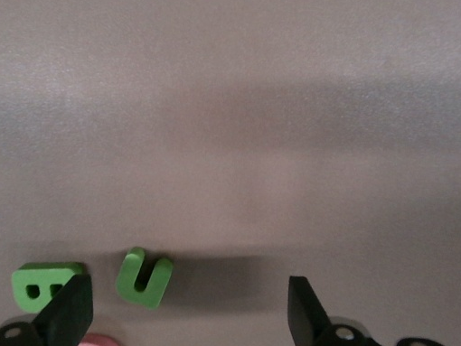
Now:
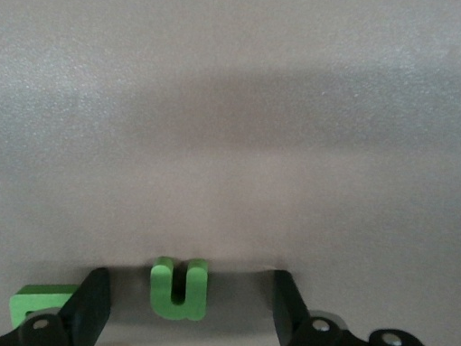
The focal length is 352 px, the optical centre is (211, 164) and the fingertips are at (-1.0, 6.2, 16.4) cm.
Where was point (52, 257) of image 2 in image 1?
[44, 237]
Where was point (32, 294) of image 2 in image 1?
[32, 270]
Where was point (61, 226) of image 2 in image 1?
[51, 210]
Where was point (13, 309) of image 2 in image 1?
[14, 283]
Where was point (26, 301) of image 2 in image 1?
[26, 275]
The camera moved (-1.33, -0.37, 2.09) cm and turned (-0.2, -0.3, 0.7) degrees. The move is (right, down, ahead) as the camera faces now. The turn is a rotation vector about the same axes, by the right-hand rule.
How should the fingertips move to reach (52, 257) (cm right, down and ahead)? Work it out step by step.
Match in image 1: (44, 237)
Lens distortion: small
Without the rotation = (44, 237) rotated by (0.2, 0.3, -0.7) degrees = (47, 238)
Parallax in y = 238 - 257 = -19 px
Pixels from centre = 238 - 164 = 74 px
Depth = (focal length · move down - pixels from centre · move ahead) / parallax = (352 · (-0.37) - 74 · 2.09) / (-19) = (-130.24 - 154.66) / (-19) = -284.9 / (-19) = 15.0 cm
Right of the camera = (x - centre x) · depth / focal length = (52 - 211) · 15.0 / 352 = -6.8 cm
Down from the camera = (y - centre y) · depth / focal length = (257 - 164) · 15.0 / 352 = 4.0 cm
From the fingertips = (right, down, depth) - fingertips = (-6.8, 4.0, 15.0) - (-1.0, 6.2, 16.4) = (-5.8, -2.2, -1.4) cm
Is that point where the fingertips would close? no
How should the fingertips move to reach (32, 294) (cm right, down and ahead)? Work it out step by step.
Match in image 1: (32, 270)
Lens distortion: small
Without the rotation = (32, 270) rotated by (0.2, 0.3, -0.7) degrees = (36, 271)
Parallax in y = 271 - 294 = -23 px
Pixels from centre = 271 - 164 = 107 px
Depth = (focal length · move down - pixels from centre · move ahead) / parallax = (352 · (-0.37) - 107 · 2.09) / (-23) = (-130.24 - 223.63) / (-23) = -353.87 / (-23) = 15.4 cm
Right of the camera = (x - centre x) · depth / focal length = (32 - 211) · 15.4 / 352 = -7.8 cm
Down from the camera = (y - centre y) · depth / focal length = (294 - 164) · 15.4 / 352 = 5.7 cm
From the fingertips = (right, down, depth) - fingertips = (-7.8, 5.7, 15.4) - (-1.0, 6.2, 16.4) = (-6.8, -0.5, -1.0) cm
Is that point where the fingertips would close? no
